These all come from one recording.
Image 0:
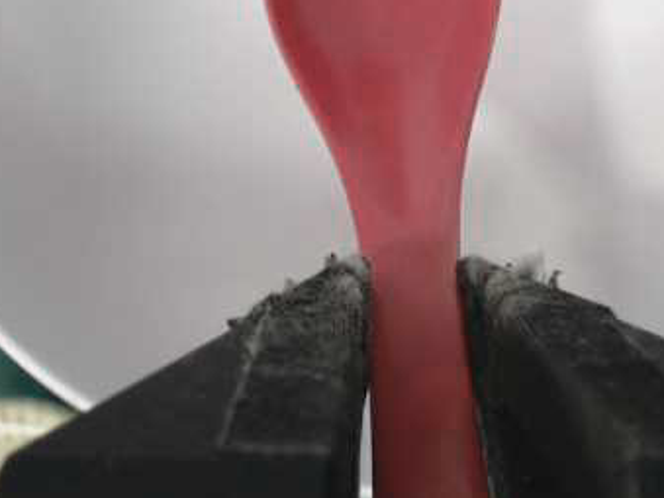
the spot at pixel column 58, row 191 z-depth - 21 centimetres.
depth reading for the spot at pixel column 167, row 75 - 23 centimetres.
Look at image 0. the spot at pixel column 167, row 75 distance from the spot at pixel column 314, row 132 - 3 centimetres.
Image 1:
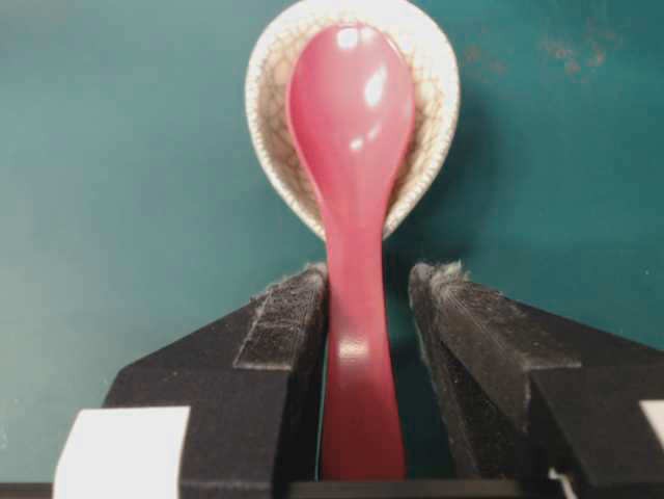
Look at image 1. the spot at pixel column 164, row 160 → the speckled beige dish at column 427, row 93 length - 9 centimetres.
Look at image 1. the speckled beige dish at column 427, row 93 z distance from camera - 20 centimetres.
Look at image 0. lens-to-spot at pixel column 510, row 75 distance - 23 centimetres.
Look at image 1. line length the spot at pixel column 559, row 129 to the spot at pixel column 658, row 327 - 7 centimetres.
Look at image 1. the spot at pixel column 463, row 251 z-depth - 20 centimetres.
